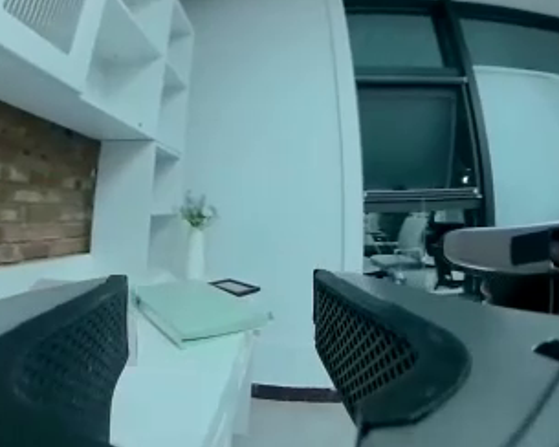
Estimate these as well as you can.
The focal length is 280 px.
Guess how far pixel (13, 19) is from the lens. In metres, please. It's about 0.222 m away.
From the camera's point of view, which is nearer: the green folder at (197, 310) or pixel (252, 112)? The green folder at (197, 310) is nearer the lens.
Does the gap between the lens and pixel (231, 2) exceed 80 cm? Yes
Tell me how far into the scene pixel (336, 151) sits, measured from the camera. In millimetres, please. About 1427 mm from the camera.
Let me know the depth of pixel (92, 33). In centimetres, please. That's 41.3 cm.
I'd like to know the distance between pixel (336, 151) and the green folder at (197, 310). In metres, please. 1.079 m
